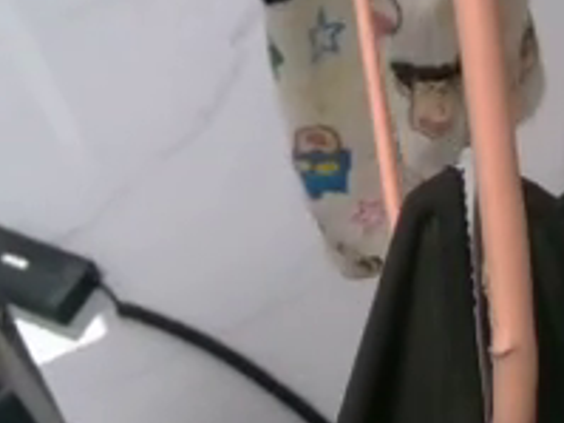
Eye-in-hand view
[request] What distance is the surface at (287, 299) from the camera at?
[reply] The estimated depth of the surface at (287, 299) from the camera is 1.36 m.
[request] At what distance from the camera does the surface at (55, 140) appear?
[reply] In camera coordinates, the surface at (55, 140) has a depth of 1.61 m.
[request] Which is farther out, the surface at (253, 103) or the surface at (293, 413)?
[reply] Between the surface at (253, 103) and the surface at (293, 413), the more distant from the lens is the surface at (253, 103).
[request] Please tell me whether the surface at (109, 171) or the surface at (179, 376) is farther from the camera.
[reply] Of the surface at (109, 171) and the surface at (179, 376), the one sitting further away is the surface at (109, 171).
[request] Let me know the depth of the surface at (143, 24).
[reply] In camera coordinates, the surface at (143, 24) has a depth of 1.77 m.
[request] How far is the surface at (293, 413) away from the surface at (179, 376)?
[reply] The distance separating the surface at (293, 413) and the surface at (179, 376) is roughly 0.17 m.
